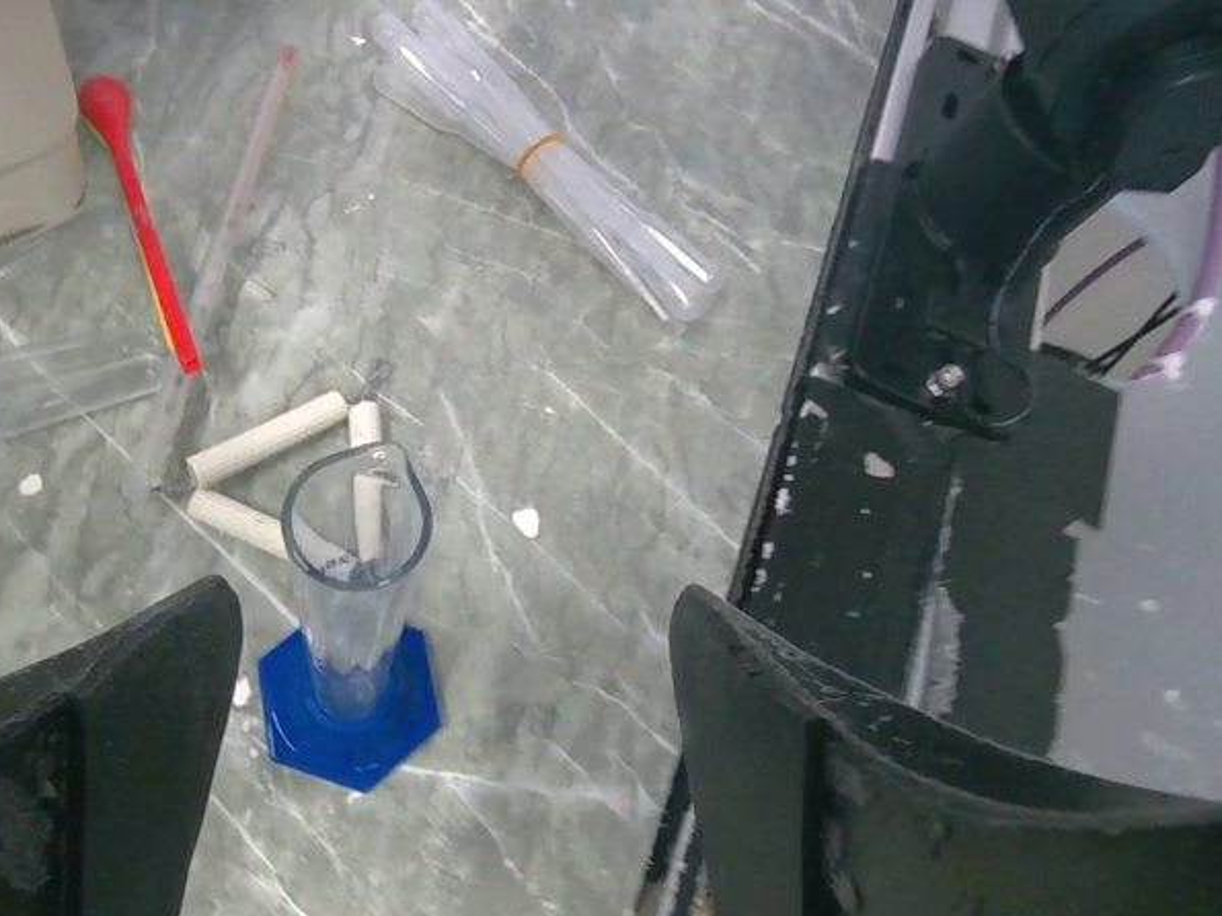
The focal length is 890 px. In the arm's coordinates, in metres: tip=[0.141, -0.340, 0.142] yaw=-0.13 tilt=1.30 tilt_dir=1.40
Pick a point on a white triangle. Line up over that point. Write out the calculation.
White triangle: pixel (280, 440)
Where the gripper would land: (408, 727)
Gap right in the image ≈ -0.046 m
Gap up in the image ≈ 0.089 m
Image right, in the arm's axes = (cos(yaw), sin(yaw)) = (cos(-0.13), sin(-0.13)) = (0.992, -0.130)
Image up, in the arm's axes = (-sin(yaw), cos(yaw)) = (0.130, 0.992)
Move = gap right × image right + gap up × image up = -0.046 × (0.992, -0.130) + 0.089 × (0.130, 0.992) = (-0.034, 0.094) m
Target = tip + move = (0.141, -0.340) + (-0.034, 0.094) = (0.107, -0.246) m
Distance to move = √((-0.034)² + 0.094²) = 0.100 m
Lined up already (within 0.02 m)? 0.100 ≥ 0.02, so no
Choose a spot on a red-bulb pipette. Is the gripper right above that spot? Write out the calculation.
Red-bulb pipette: pixel (138, 206)
Where the gripper would land: (408, 727)
Gap right in the image ≈ -0.103 m
Gap up in the image ≈ 0.172 m
Image right, in the arm's axes = (cos(yaw), sin(yaw)) = (cos(-0.13), sin(-0.13)) = (0.992, -0.130)
Image up, in the arm's axes = (-sin(yaw), cos(yaw)) = (0.130, 0.992)
Move = gap right × image right + gap up × image up = -0.103 × (0.992, -0.130) + 0.172 × (0.130, 0.992) = (-0.080, 0.184) m
Target = tip + move = (0.141, -0.340) + (-0.080, 0.184) = (0.061, -0.156) m
Distance to move = √((-0.080)² + 0.184²) = 0.201 m
Lined up (within 0.02 m)? 0.201 ≥ 0.02, so no
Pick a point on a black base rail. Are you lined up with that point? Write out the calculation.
Black base rail: pixel (894, 473)
Where the gripper would land: (408, 727)
Gap right in the image ≈ 0.175 m
Gap up in the image ≈ 0.097 m
Image right, in the arm's axes = (cos(yaw), sin(yaw)) = (cos(-0.13), sin(-0.13)) = (0.992, -0.130)
Image up, in the arm's axes = (-sin(yaw), cos(yaw)) = (0.130, 0.992)
Move = gap right × image right + gap up × image up = 0.175 × (0.992, -0.130) + 0.097 × (0.130, 0.992) = (0.186, 0.073) m
Target = tip + move = (0.141, -0.340) + (0.186, 0.073) = (0.327, -0.267) m
Distance to move = √(0.186² + 0.073²) = 0.200 m
Lined up (within 0.02 m)? 0.200 ≥ 0.02, so no
